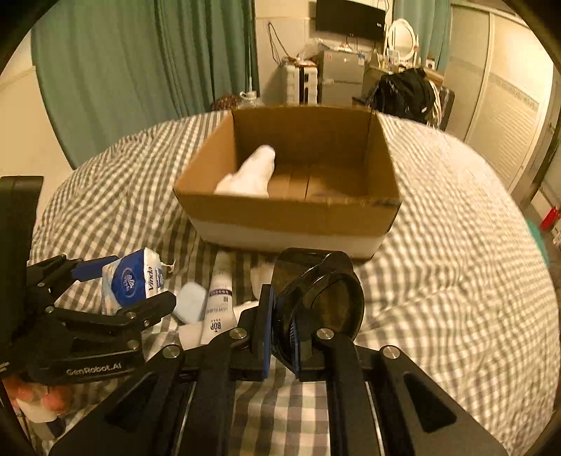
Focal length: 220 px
Checking the spot at (235,88) against the spot at (182,338), the one with less depth is the spot at (182,338).
In camera coordinates, the spot at (158,200) has a depth of 30.8 cm.
The camera is separated from the spot at (366,222) by 18.1 cm.
Looking at the spot at (390,233) and the spot at (136,132), what sits nearer the lens is the spot at (390,233).
The spot at (356,82) is at a depth of 152.6 cm.
